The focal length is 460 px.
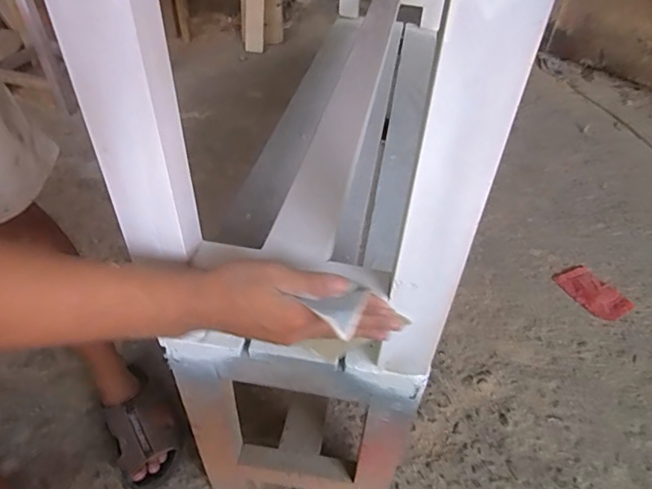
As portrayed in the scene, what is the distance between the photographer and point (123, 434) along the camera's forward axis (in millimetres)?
838

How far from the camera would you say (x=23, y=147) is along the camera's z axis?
1.837ft

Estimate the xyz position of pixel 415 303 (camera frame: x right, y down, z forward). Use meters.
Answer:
(0.082, 0.054, 0.412)

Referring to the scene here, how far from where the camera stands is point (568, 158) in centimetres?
179.8

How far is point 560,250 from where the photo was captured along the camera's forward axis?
4.414 feet

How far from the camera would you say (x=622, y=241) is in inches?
54.83

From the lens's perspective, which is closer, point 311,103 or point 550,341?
point 311,103

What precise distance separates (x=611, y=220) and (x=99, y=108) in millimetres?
1601

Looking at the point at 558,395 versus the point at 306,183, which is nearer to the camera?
the point at 306,183

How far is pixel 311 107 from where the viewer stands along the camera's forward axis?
2.873 ft

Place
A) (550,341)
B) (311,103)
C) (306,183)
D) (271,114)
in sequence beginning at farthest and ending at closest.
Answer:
(271,114) → (550,341) → (311,103) → (306,183)

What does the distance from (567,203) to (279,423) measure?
1247 millimetres

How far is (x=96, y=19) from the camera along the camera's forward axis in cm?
29.7

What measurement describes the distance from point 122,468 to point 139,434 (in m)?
0.07

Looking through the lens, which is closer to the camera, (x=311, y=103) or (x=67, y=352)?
(x=311, y=103)

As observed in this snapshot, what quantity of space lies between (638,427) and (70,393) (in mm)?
1177

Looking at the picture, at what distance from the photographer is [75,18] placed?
0.984ft

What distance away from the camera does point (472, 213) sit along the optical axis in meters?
0.33

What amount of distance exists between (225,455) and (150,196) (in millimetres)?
502

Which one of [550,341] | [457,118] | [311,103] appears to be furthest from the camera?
[550,341]

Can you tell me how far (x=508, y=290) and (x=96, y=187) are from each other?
1.31 m

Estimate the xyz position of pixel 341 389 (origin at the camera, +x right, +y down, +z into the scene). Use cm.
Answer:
(1.9, 16.9, 53.8)

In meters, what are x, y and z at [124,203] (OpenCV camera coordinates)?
(-0.166, -0.035, 0.399)
